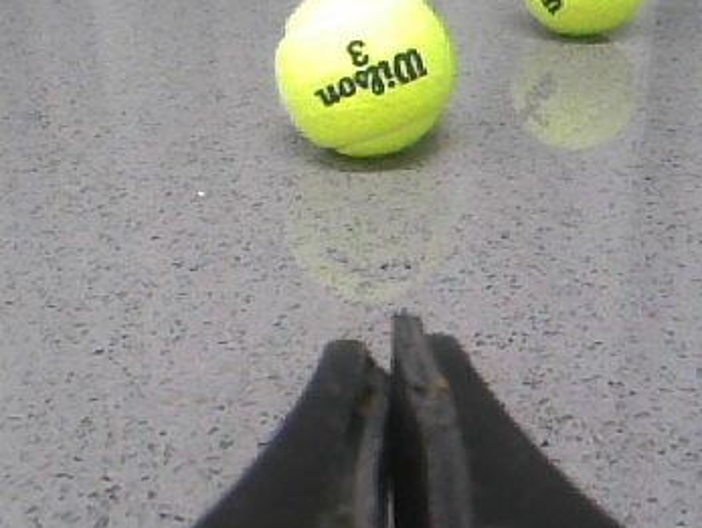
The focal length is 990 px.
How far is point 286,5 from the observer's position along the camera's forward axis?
0.614 metres

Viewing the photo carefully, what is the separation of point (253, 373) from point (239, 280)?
51 mm

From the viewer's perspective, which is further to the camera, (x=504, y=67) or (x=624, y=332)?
(x=504, y=67)

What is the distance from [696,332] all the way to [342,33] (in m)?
0.167

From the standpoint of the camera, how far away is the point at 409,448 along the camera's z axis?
0.105 meters

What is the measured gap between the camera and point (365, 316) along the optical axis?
0.293 metres

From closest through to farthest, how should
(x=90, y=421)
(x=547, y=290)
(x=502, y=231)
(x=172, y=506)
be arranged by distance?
(x=172, y=506), (x=90, y=421), (x=547, y=290), (x=502, y=231)

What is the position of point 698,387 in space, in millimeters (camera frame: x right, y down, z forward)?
(90, 32, 258)

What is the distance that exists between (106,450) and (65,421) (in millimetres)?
17

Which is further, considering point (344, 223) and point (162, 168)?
point (162, 168)

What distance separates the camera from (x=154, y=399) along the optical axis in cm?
26.2

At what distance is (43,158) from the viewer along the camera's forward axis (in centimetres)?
40.7

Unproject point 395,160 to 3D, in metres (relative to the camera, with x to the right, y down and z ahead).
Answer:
(0.018, -0.041, 0.392)

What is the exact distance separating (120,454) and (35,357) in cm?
5.3

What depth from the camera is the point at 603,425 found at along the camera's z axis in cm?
24.6

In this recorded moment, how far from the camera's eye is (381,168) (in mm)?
385

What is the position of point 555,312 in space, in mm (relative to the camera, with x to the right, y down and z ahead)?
(60, 14, 291)

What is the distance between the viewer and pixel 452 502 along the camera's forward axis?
0.084m

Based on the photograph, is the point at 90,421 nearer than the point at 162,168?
Yes

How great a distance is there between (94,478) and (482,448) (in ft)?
0.541

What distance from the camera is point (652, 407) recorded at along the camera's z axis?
251 mm

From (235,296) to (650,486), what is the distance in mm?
135

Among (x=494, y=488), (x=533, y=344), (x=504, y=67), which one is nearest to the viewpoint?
(x=494, y=488)
